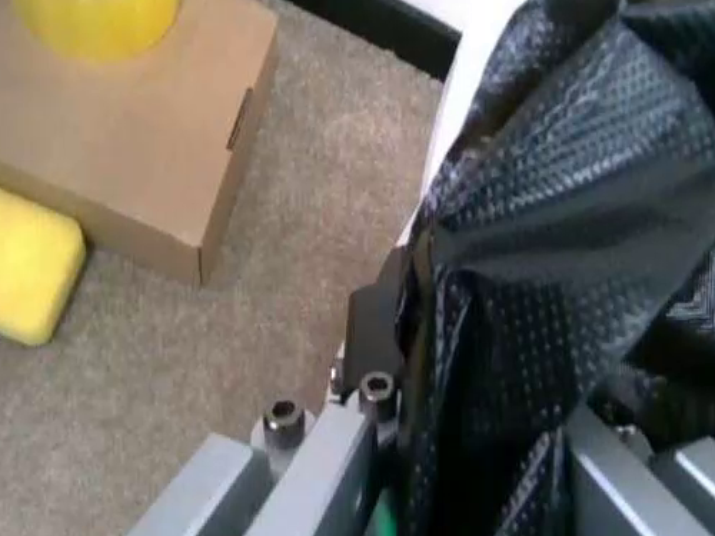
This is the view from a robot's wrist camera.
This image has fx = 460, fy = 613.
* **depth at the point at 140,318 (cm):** 35.1
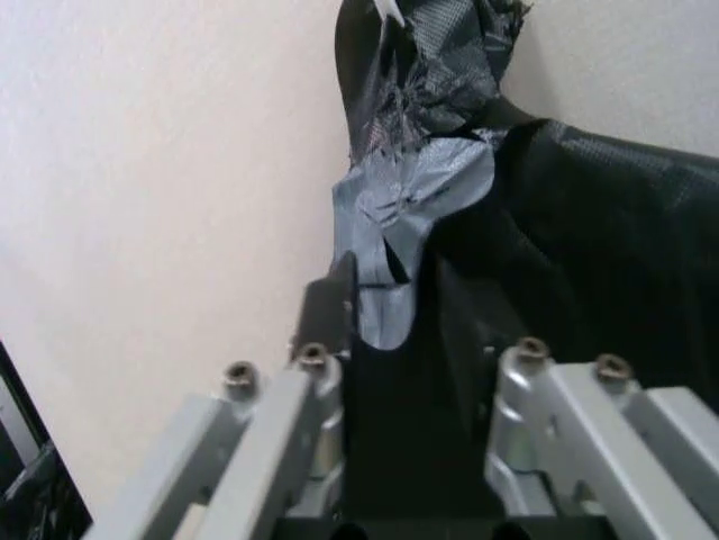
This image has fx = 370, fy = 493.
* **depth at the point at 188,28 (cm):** 22.0
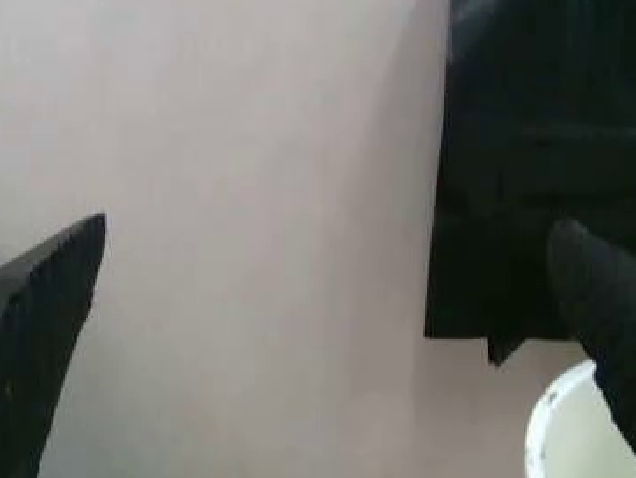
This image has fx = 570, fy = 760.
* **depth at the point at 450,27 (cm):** 43.6
